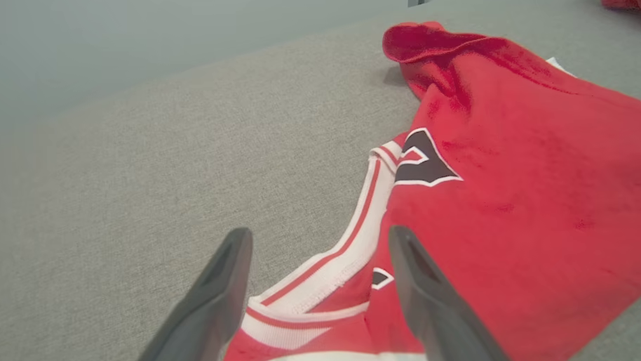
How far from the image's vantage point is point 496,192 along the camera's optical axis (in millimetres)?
193

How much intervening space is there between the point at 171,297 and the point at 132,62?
1.980ft

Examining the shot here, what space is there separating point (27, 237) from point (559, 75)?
0.393m

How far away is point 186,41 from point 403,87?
516 mm

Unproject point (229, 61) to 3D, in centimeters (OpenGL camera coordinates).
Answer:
(-10.4, 13.4, -40.5)

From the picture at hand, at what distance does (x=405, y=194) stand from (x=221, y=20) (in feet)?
2.023

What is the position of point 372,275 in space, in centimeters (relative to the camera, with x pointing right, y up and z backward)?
(2.7, -5.0, -17.6)

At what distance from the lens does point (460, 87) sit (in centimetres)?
25.6

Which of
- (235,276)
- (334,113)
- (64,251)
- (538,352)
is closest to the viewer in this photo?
(235,276)

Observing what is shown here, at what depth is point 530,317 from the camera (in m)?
0.149

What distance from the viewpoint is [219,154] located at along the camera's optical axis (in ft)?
0.891

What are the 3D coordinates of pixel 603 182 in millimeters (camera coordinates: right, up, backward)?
(159, -1, -188)

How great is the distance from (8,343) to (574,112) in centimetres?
36.8

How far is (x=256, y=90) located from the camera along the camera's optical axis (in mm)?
338

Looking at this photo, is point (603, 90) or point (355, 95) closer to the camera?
point (603, 90)

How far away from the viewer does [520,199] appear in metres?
0.191

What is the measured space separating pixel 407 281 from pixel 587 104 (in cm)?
22.4

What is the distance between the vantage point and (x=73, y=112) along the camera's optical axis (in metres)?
0.375

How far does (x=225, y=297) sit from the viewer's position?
77 millimetres

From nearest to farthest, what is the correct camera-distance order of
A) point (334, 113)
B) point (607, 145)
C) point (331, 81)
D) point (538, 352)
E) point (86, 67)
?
point (538, 352), point (607, 145), point (334, 113), point (331, 81), point (86, 67)

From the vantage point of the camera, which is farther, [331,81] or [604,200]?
[331,81]

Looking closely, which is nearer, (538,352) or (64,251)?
(538,352)

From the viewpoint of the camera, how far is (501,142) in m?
0.215
